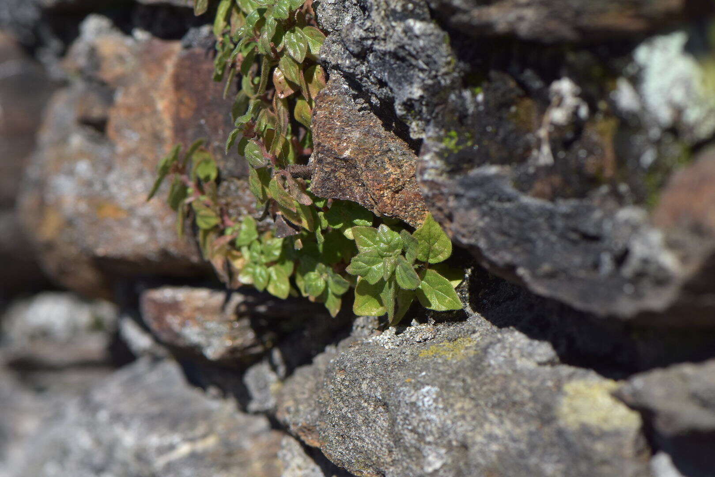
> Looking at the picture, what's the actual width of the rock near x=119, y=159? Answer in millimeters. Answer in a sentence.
The rock near x=119, y=159 is roughly 117 millimetres across.
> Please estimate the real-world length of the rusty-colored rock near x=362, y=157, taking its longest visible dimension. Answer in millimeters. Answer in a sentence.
In the real world, the longest dimension of the rusty-colored rock near x=362, y=157 is about 68 millimetres.
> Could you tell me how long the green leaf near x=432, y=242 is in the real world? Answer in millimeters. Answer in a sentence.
From one end to the other, the green leaf near x=432, y=242 is roughly 20 millimetres.
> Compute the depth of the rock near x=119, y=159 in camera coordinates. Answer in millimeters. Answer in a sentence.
Along the camera's viewing axis, the rock near x=119, y=159 is 543 millimetres out.
